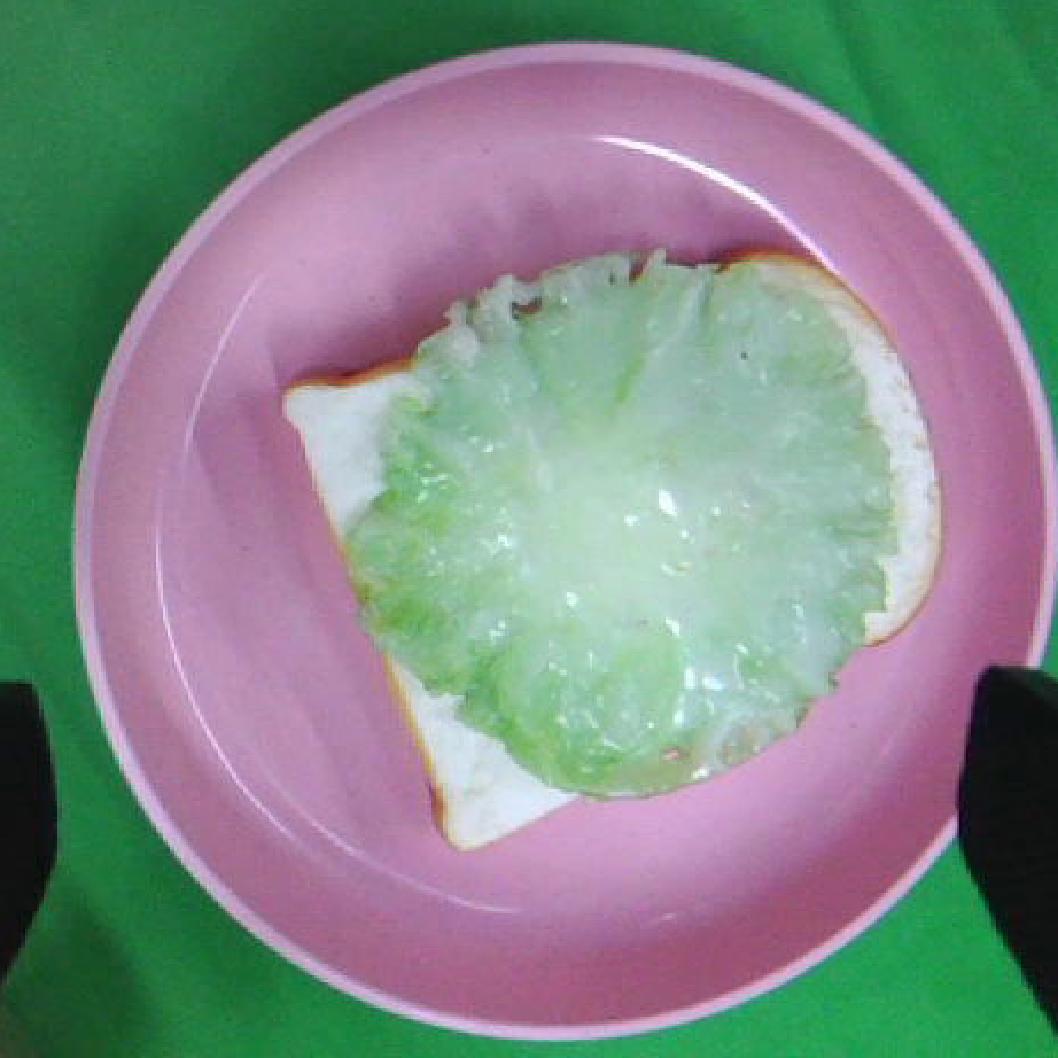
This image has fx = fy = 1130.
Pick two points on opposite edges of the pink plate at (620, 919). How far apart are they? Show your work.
Real span ≈ 20.4 cm
Edge pixels: (341, 988), (779, 88)
Span in pixels = √((779 - 341)² + (988 - 88)²) = 1001 px
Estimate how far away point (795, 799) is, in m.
0.27
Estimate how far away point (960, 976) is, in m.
0.30
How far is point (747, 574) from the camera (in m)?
0.24
